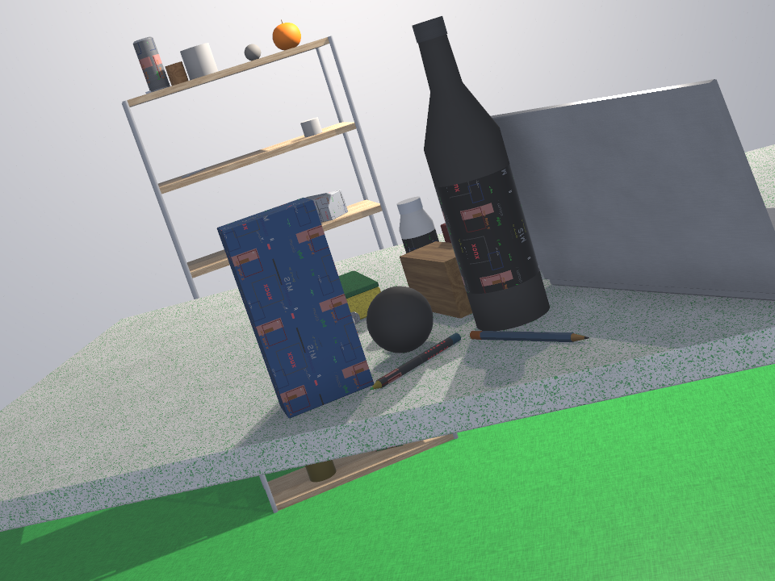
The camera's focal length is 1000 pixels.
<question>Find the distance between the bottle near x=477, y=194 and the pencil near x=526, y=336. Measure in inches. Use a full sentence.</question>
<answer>The Euclidean distance from the bottle near x=477, y=194 to the pencil near x=526, y=336 measures 6 inches.</answer>
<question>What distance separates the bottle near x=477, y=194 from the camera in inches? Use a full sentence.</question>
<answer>Relative to the camera, the bottle near x=477, y=194 sits at a depth of 37 inches.</answer>
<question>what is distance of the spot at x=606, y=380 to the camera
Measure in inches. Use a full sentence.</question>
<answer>Relative to the camera, the spot at x=606, y=380 sits at a depth of 32 inches.</answer>
